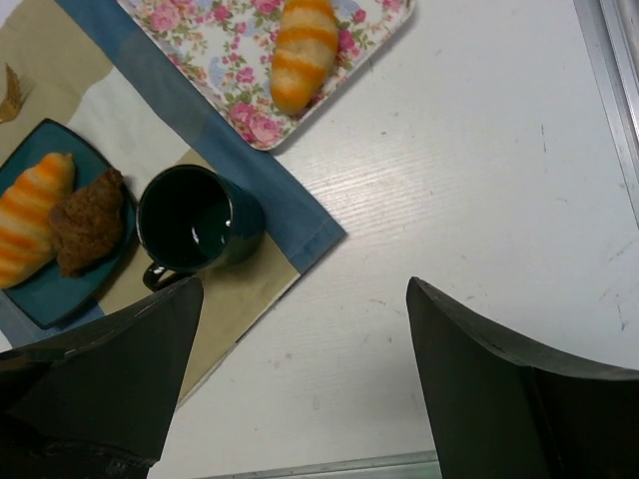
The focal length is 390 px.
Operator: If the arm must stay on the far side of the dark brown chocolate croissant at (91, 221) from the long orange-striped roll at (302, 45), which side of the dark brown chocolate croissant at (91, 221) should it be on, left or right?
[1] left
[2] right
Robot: 1
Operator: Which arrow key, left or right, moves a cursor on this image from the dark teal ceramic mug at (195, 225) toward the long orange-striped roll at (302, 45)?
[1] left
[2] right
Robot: 2
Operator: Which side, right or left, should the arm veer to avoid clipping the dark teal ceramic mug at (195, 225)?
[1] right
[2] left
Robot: 1
